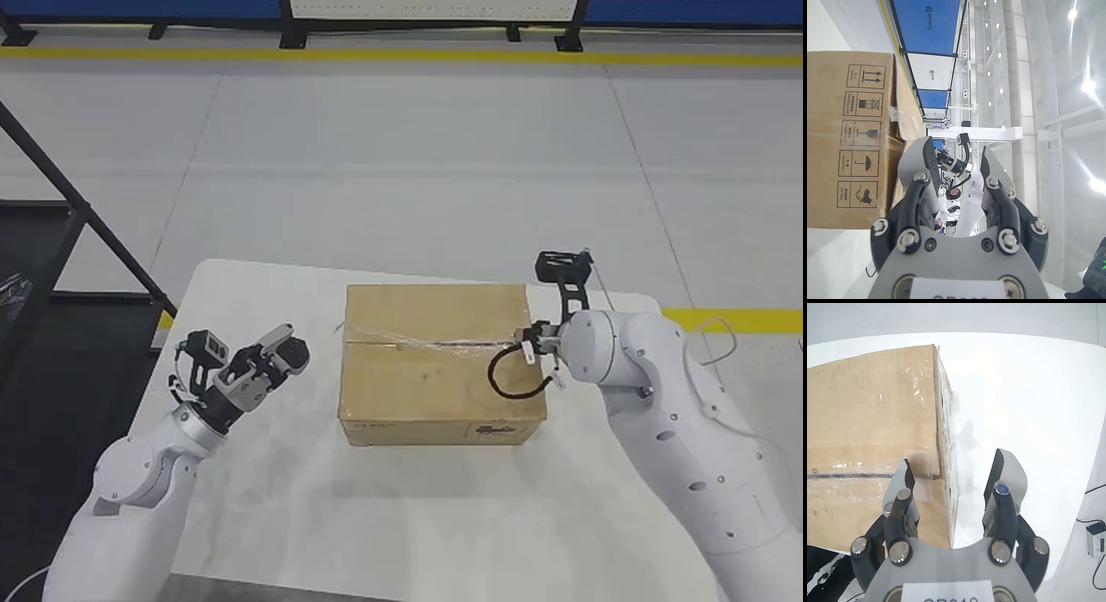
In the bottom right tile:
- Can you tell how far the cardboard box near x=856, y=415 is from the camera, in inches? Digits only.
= 5.4
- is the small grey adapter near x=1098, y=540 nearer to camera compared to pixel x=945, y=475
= nope
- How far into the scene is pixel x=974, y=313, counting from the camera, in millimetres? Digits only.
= 753
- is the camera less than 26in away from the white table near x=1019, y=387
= yep
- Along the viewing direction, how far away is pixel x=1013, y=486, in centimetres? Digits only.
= 9.0
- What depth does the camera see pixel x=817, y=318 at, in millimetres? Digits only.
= 807
